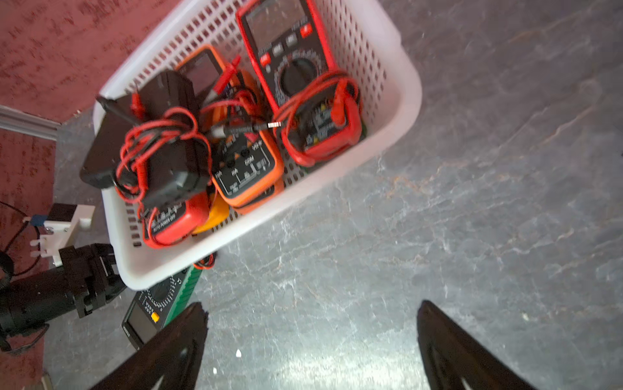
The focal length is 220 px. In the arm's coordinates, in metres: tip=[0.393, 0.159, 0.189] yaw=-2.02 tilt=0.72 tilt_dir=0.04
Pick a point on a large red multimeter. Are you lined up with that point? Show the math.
Large red multimeter: at (282, 27)
Going straight down, the gripper lands at: (366, 261)
Offset right in the image ≈ -0.059 m
Offset up in the image ≈ 0.216 m
Image right, in the arm's axes = (cos(yaw), sin(yaw)) = (cos(-2.02), sin(-2.02)) = (-0.434, -0.901)
Image up, in the arm's axes = (-sin(yaw), cos(yaw)) = (0.901, -0.434)
Move = offset right × image right + offset up × image up = -0.059 × (-0.434, -0.901) + 0.216 × (0.901, -0.434) = (0.220, -0.041) m
New position = tip + move = (0.393, 0.159) + (0.220, -0.041) = (0.613, 0.118) m
Length of the move = √(0.220² + (-0.041)²) = 0.224 m
Lined up (within 0.02 m)? 0.224 ≥ 0.02, so no
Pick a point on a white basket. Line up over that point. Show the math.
White basket: at (364, 35)
Going straight down, the gripper lands at: (366, 261)
Offset right in the image ≈ 0.019 m
Offset up in the image ≈ 0.184 m
Image right, in the arm's axes = (cos(yaw), sin(yaw)) = (cos(-2.02), sin(-2.02)) = (-0.434, -0.901)
Image up, in the arm's axes = (-sin(yaw), cos(yaw)) = (0.901, -0.434)
Move = offset right × image right + offset up × image up = 0.019 × (-0.434, -0.901) + 0.184 × (0.901, -0.434) = (0.158, -0.097) m
New position = tip + move = (0.393, 0.159) + (0.158, -0.097) = (0.551, 0.062) m
Length of the move = √(0.158² + (-0.097)²) = 0.185 m
Lined up before the move (within 0.02 m)? 0.185 ≥ 0.02, so no
